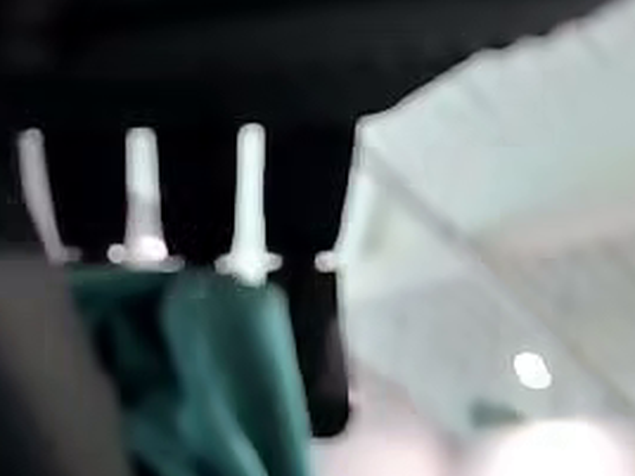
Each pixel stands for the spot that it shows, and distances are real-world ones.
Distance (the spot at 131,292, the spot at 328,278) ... 4.9 cm
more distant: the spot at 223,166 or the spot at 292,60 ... the spot at 223,166
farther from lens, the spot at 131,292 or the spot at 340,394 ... the spot at 340,394
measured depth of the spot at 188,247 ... 14.1 cm
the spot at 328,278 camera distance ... 14.4 cm
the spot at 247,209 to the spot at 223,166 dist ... 1.5 cm
